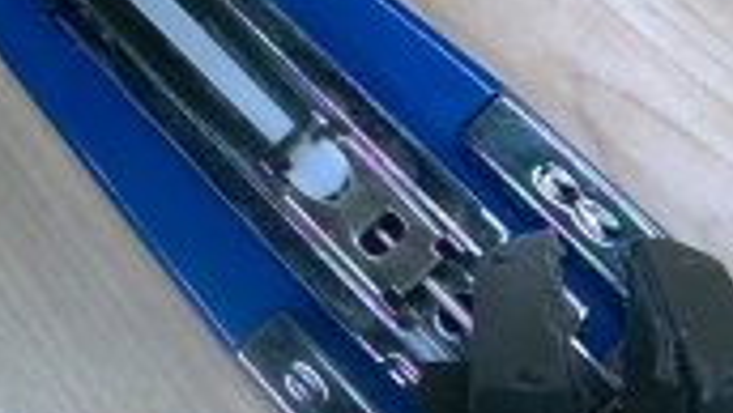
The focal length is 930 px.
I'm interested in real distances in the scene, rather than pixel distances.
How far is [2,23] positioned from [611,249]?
0.101 meters

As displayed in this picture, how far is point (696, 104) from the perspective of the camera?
0.455 feet

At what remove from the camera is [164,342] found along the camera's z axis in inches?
5.98

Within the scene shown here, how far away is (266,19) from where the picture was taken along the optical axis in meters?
0.135

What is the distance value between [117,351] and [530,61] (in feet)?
0.263

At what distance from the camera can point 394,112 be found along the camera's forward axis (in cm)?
12.9

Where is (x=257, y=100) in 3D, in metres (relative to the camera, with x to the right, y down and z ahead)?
(-0.013, -0.014, 0.125)

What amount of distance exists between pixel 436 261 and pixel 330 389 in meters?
0.023

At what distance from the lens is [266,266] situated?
0.129 meters

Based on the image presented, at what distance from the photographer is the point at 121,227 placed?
6.29 inches

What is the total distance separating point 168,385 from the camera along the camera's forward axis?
15.0cm

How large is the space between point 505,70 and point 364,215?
1.68 inches

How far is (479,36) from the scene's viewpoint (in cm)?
15.2

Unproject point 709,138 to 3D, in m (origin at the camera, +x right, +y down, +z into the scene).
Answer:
(0.053, -0.011, 0.137)

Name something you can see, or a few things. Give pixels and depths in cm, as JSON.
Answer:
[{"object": "opened stapler", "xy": [257, 163], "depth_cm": 12.7}]
